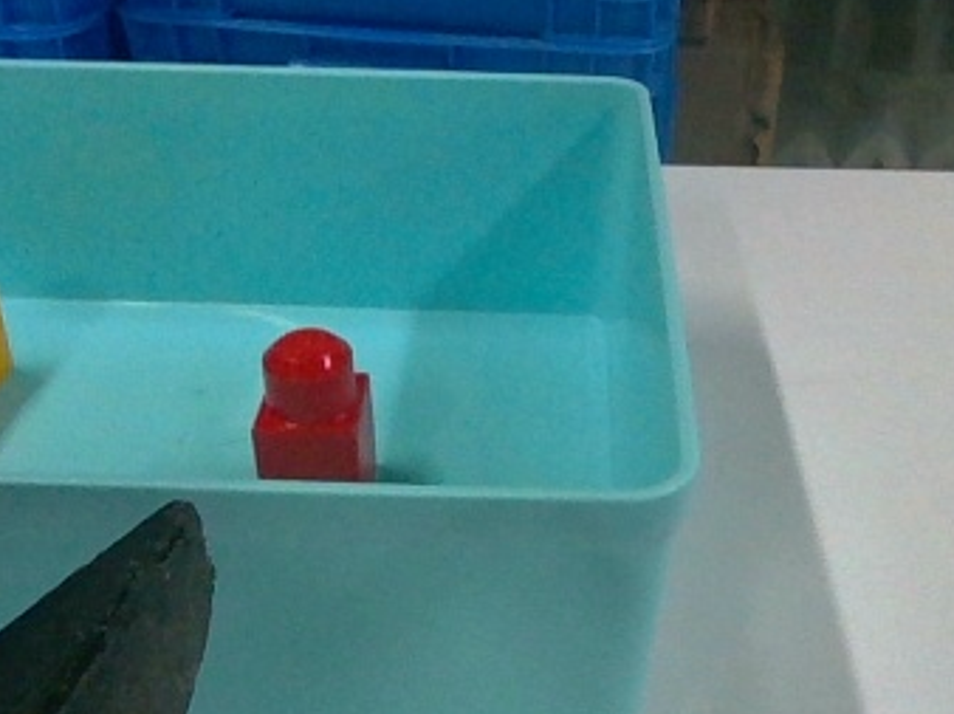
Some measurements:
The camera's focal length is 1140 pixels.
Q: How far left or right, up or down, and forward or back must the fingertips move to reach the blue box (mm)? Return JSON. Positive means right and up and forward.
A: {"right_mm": -23, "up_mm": -103, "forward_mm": 87}
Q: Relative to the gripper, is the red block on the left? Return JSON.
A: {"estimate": true}
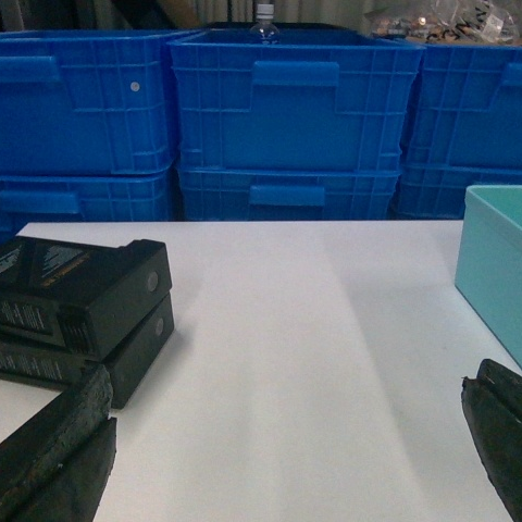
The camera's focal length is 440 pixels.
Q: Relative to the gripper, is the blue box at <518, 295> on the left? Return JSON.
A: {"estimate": false}
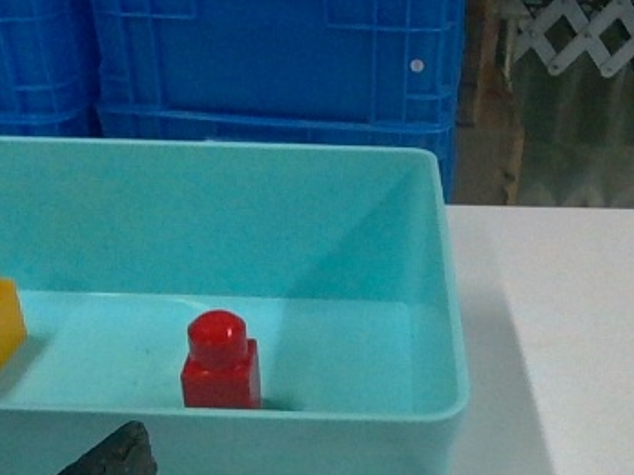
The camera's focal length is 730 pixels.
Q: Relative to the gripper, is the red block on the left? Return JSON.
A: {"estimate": true}
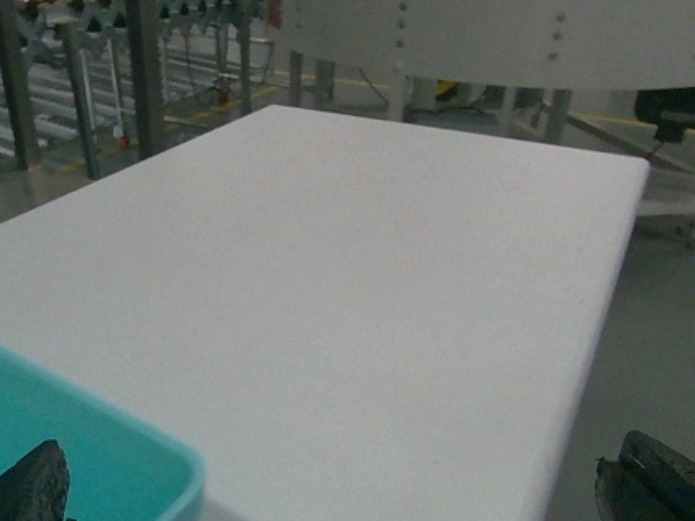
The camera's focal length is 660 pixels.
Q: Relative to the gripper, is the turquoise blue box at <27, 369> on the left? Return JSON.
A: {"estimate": true}
